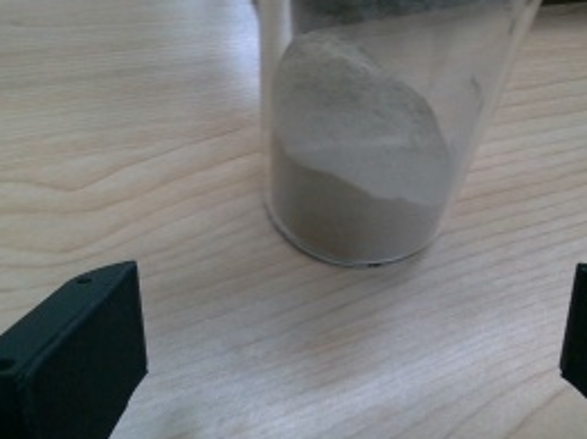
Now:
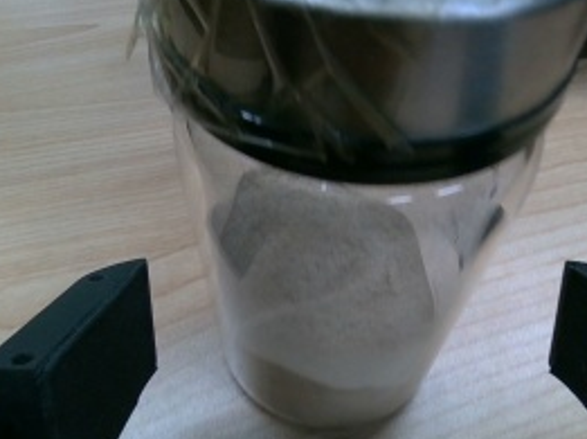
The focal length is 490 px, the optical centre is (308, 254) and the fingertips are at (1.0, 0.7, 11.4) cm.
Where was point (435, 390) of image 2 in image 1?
[449, 243]
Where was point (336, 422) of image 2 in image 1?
[366, 256]
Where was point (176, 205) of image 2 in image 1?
[214, 102]
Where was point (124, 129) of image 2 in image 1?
[162, 43]
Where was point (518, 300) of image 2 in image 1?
[521, 182]
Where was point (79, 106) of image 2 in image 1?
[119, 25]
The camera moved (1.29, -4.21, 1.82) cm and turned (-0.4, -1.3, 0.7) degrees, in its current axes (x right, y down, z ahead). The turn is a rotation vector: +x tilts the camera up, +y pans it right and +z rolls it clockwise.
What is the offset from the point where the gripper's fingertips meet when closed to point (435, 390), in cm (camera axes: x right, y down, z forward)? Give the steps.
In image 1: (449, 243)
Lens distortion: small
Without the rotation = (449, 243) rotated by (0.4, 1.3, -0.7) degrees = (461, 238)
Shift in y = 238 − 390 = -152 px
Pixels from centre = 238 − 254 = -16 px
Depth = (focal length × move down − pixels from centre × move ahead) ÷ shift = (490 × (-4.21) − (-16) × 1.82) ÷ (-152) = (-2062.9 − (-29.12)) ÷ (-152) = -2033.78 ÷ (-152) = 13.4 cm
Right of the camera = (x − centre x) × depth ÷ focal length = (435 − 308) × 13.4 ÷ 490 = 3.5 cm
Down from the camera = (y − centre y) × depth ÷ focal length = (390 − 254) × 13.4 ÷ 490 = 3.7 cm
From the fingertips = (right, down, depth) − fingertips = (3.5, 3.7, 13.4) − (1.0, 0.7, 11.4) = (2.5, 3.0, 2.0) cm
Between the fingers? no
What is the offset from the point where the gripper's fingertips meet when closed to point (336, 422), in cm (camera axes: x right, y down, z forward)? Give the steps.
In image 1: (366, 256)
Lens distortion: small
Without the rotation = (366, 256) rotated by (0.4, 1.3, -0.7) degrees = (377, 252)
Shift in y = 252 − 422 = -170 px
Pixels from centre = 252 − 254 = -2 px
Depth = (focal length × move down − pixels from centre × move ahead) ÷ shift = (490 × (-4.21) − (-2) × 1.82) ÷ (-170) = (-2062.9 − (-3.64)) ÷ (-170) = -2059.26 ÷ (-170) = 12.1 cm
Right of the camera = (x − centre x) × depth ÷ focal length = (336 − 308) × 12.1 ÷ 490 = 0.7 cm
Down from the camera = (y − centre y) × depth ÷ focal length = (422 − 254) × 12.1 ÷ 490 = 4.1 cm
From the fingertips = (right, down, depth) − fingertips = (0.7, 4.1, 12.1) − (1.0, 0.7, 11.4) = (-0.3, 3.4, 0.7) cm
Between the fingers? no
